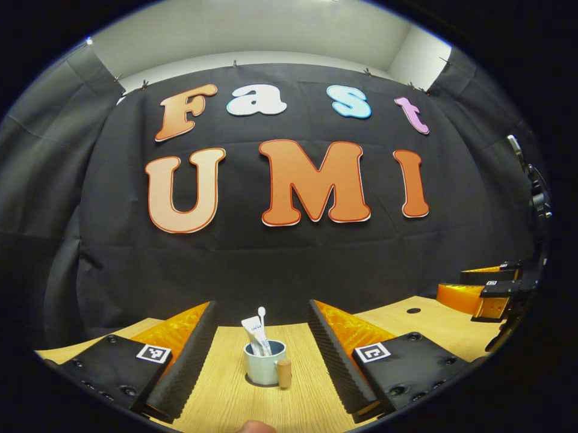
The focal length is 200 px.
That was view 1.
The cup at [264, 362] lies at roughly 10.7 inches from the camera.
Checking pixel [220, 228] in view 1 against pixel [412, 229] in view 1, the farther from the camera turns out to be pixel [412, 229] in view 1.
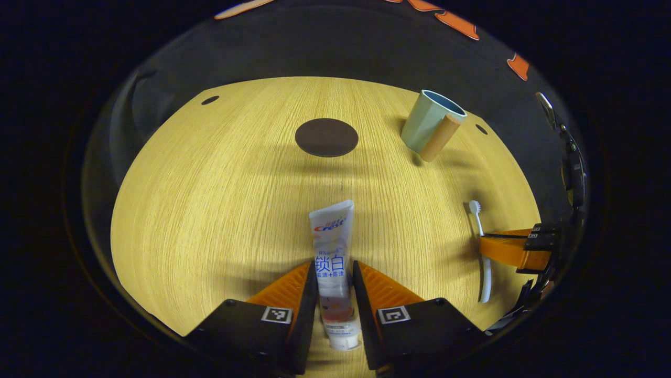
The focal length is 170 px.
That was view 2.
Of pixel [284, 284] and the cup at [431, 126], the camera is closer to pixel [284, 284].
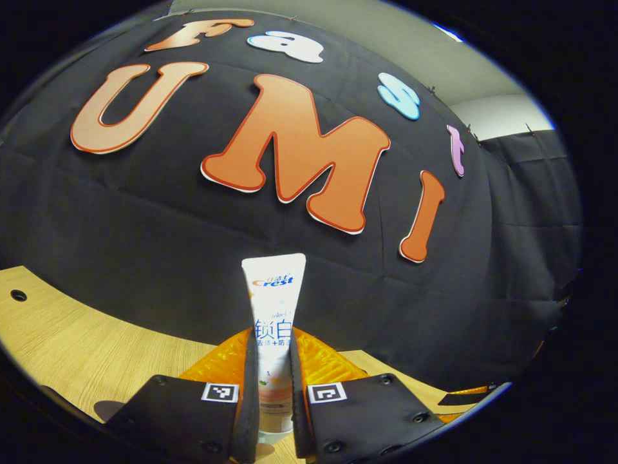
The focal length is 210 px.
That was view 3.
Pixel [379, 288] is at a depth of 23.1 inches.
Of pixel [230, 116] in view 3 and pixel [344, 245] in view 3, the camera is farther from pixel [344, 245] in view 3.
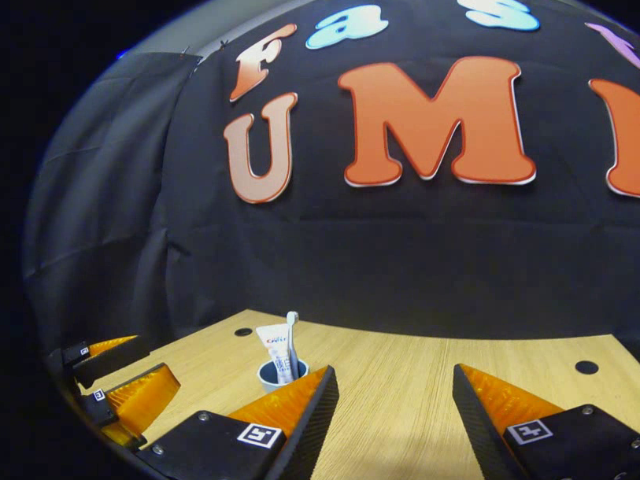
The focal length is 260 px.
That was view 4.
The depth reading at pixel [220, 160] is 25.8 inches.
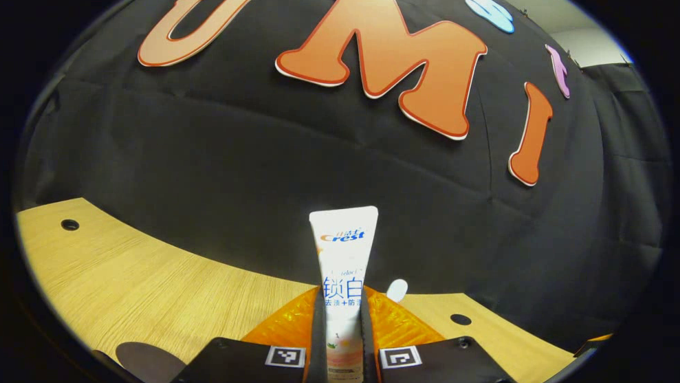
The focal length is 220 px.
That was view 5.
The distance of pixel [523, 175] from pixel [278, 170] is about 24.1 inches.
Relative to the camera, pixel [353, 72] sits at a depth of 12.6 inches.
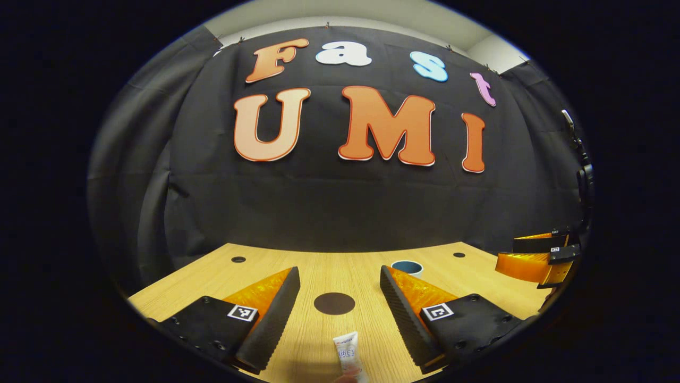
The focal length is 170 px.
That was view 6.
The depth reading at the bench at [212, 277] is 10.4 inches.
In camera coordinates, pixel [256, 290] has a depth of 3.4 inches.
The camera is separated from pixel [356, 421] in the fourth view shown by 11.9 inches.
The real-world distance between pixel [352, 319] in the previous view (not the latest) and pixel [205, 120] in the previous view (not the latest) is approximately 15.1 inches.
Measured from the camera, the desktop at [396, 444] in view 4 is 9.2 inches away.
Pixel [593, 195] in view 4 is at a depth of 10.0 inches.
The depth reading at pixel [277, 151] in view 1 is 24.9 inches.
